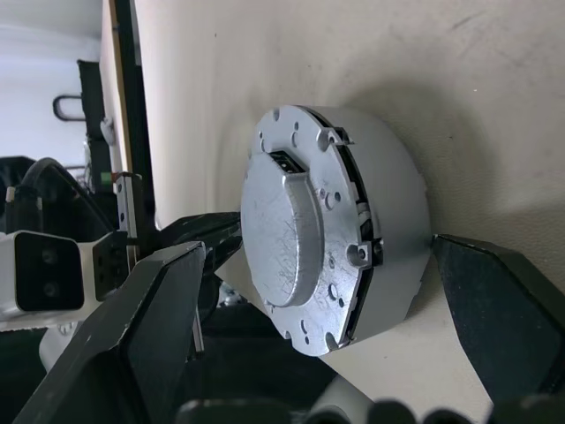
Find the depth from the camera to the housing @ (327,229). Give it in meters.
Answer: Approximately 0.101 m
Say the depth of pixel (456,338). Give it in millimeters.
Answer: Approximately 106 mm
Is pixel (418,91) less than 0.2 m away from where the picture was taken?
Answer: Yep
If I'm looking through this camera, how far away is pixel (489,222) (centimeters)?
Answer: Approximately 9.5 cm
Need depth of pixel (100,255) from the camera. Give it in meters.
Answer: Approximately 0.177 m
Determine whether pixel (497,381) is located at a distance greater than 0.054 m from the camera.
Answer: Yep
